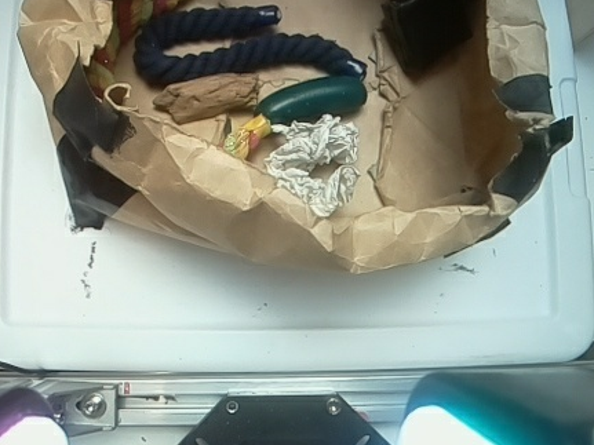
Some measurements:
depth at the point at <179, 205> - 198 mm
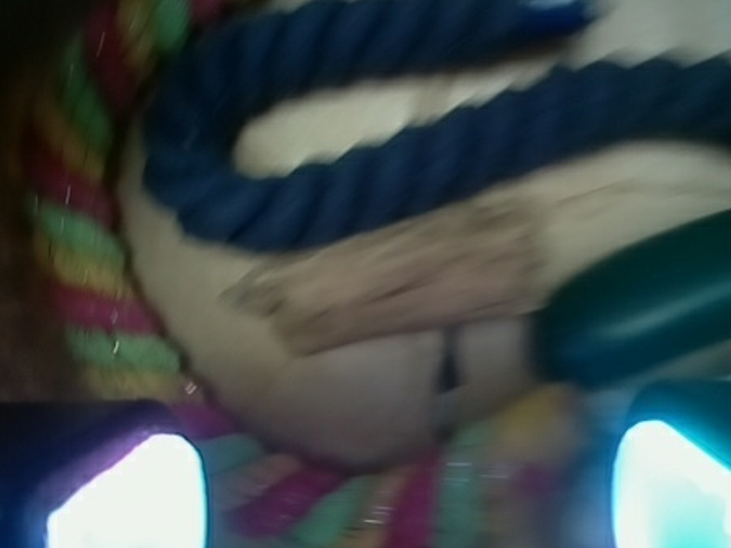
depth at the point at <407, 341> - 116 mm
